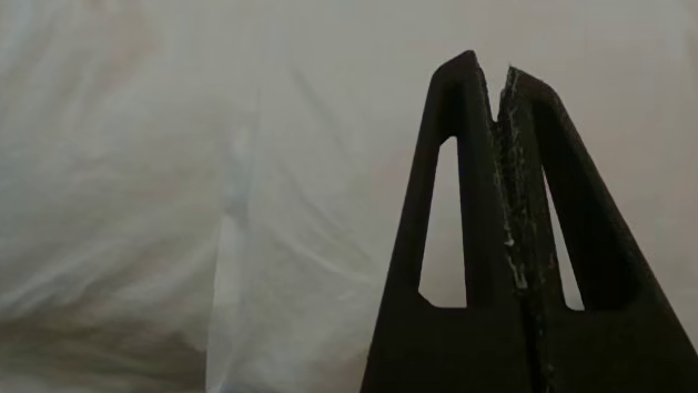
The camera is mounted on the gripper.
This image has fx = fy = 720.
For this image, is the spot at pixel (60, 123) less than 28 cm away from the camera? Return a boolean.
false

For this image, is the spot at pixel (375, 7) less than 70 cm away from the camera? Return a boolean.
true

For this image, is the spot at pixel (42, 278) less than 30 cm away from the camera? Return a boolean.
false

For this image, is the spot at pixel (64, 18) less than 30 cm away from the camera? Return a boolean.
false

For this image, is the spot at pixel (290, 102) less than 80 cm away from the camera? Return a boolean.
true

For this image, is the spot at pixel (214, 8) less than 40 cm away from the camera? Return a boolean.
false

